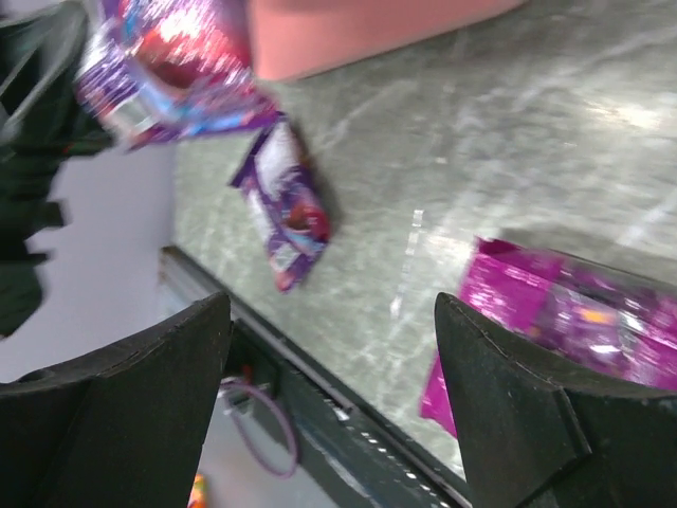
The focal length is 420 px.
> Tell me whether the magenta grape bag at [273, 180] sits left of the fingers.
yep
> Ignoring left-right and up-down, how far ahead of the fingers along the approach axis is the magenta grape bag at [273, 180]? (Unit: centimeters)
~26.1 centimeters
